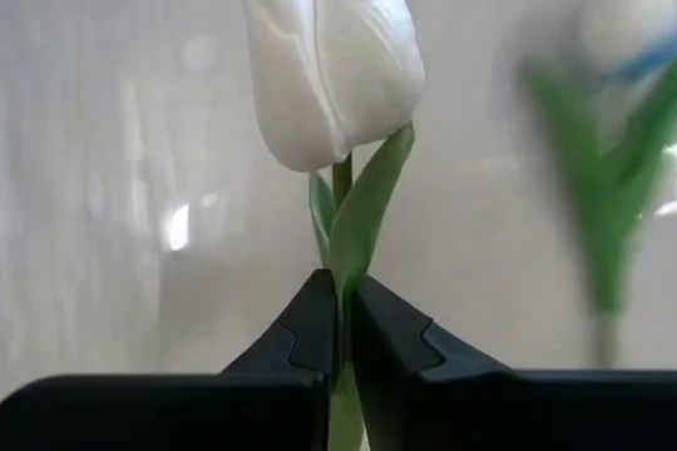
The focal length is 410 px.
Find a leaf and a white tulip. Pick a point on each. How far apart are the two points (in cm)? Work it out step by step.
Leaf: at (362, 211), depth ≈ 9.6 cm
White tulip: at (334, 50), depth ≈ 8.3 cm
Gap in the image plane ≈ 3.3 cm
Depth gap = 9.6 − 8.3 = 1.3 cm
Straight-line distance = √(gap in the image plane² + depth gap²) = √(3.3² + 1.3²) = 3.5 cm
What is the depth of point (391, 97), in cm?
8.6
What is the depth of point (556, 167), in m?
0.183
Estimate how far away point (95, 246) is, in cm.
16.8
